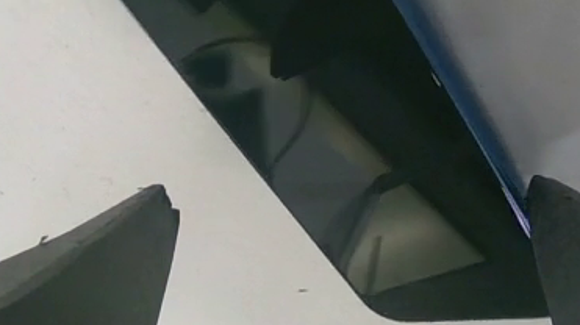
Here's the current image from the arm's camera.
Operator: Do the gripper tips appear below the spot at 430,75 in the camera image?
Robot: yes
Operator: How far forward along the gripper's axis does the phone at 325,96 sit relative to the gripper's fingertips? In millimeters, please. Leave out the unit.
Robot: 22
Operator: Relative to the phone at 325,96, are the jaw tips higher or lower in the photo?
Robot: lower
